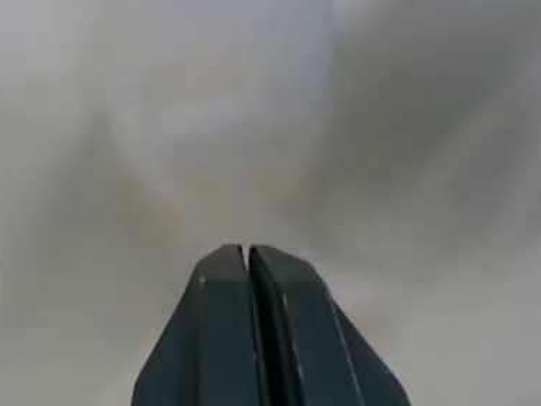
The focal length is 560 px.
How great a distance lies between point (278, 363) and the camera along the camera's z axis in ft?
0.217

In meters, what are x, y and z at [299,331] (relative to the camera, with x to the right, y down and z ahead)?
(0.003, 0.016, 0.068)

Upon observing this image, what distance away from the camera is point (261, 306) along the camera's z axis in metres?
0.076

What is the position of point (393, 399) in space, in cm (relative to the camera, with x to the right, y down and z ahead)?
(1.4, 2.2, 6.4)

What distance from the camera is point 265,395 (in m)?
0.060

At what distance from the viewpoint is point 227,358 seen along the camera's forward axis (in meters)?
0.063

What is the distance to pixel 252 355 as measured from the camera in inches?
2.51

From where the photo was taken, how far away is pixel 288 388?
6.3 cm

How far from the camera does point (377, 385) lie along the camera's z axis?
0.065m

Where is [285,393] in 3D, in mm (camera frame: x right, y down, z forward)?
(2, 22, 63)

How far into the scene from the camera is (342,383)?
63 mm

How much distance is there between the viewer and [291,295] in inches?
2.86
